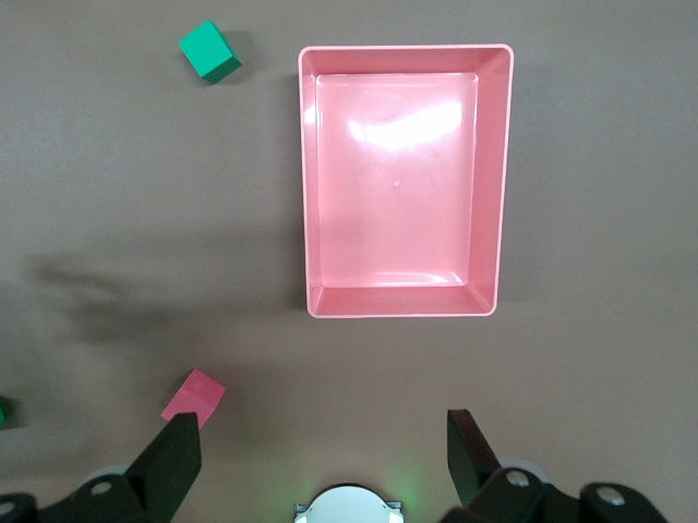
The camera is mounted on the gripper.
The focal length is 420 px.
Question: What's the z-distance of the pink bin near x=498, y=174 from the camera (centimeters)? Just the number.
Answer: 50.8

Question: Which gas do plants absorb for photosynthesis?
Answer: Carbon dioxide

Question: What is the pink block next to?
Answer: The pink block is next to the tip of the left gripper finger.

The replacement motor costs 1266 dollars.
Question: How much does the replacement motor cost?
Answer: 1266 dollars

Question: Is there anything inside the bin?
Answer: No, the bin is empty.

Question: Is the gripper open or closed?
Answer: The gripper is open, with its two fingers wide apart.

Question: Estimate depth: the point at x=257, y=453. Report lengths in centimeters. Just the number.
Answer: 70.5

